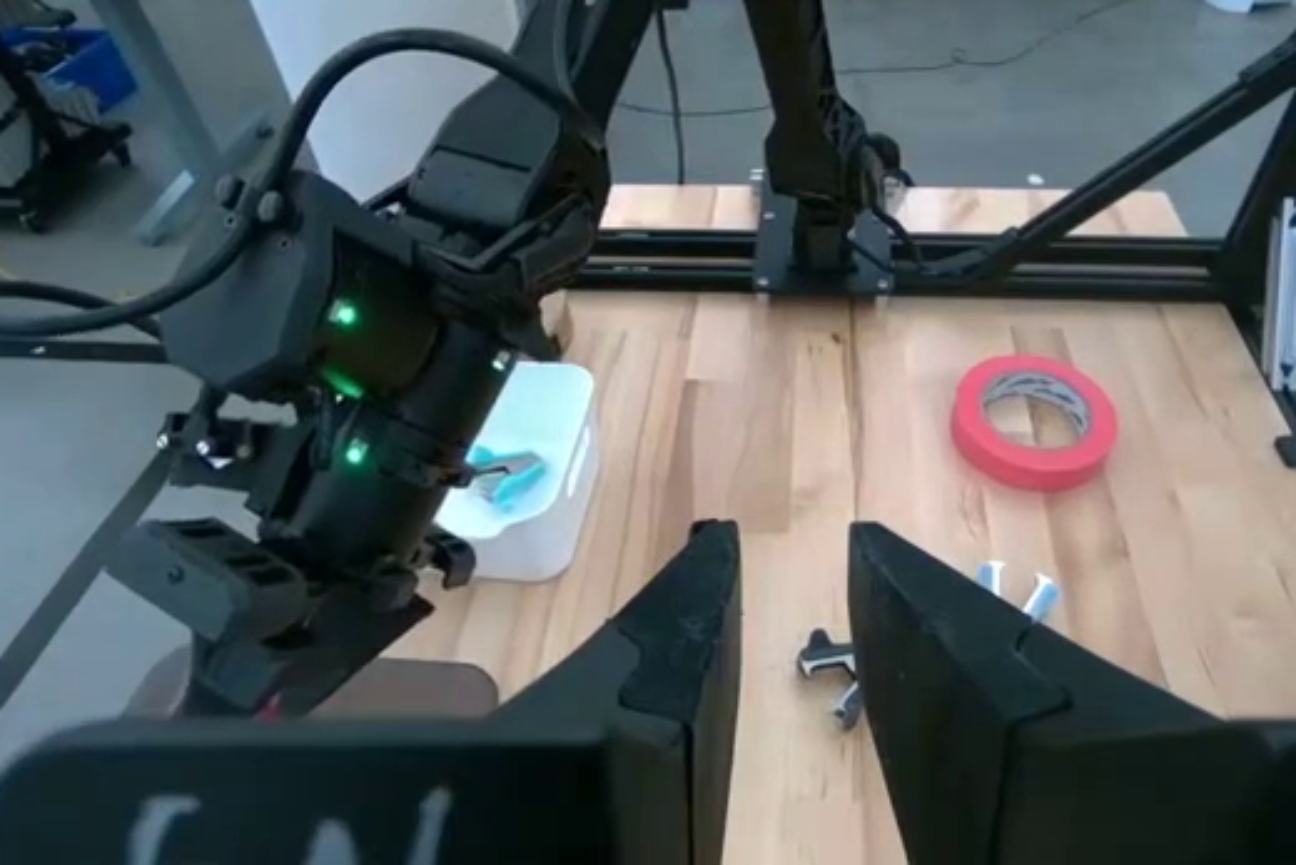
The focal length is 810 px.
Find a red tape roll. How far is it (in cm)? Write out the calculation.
Location: (1008, 377)
Edge pixels: (953, 423), (1117, 423)
Apparent size = 1117 − 953 = 164 px
Physical size ≈ 12.1 cm
Depth = focal length × physical size ÷ apparent size = 810 × 12.1 ÷ 164 = 59.8 cm
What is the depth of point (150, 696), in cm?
42.7
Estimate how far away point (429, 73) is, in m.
0.493
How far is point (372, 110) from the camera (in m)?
0.499
